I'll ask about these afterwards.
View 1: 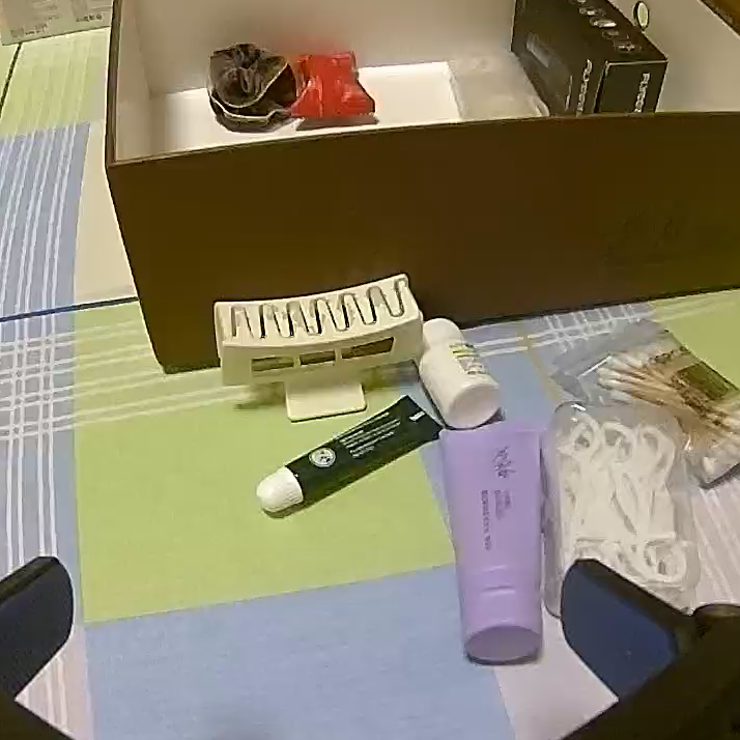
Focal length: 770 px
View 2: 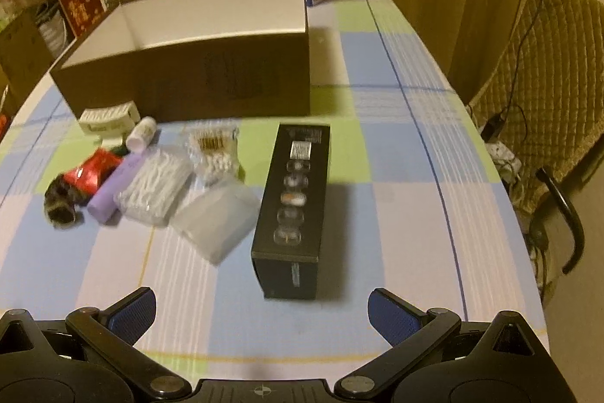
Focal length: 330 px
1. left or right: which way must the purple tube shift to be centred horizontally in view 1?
left
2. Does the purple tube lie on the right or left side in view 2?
left
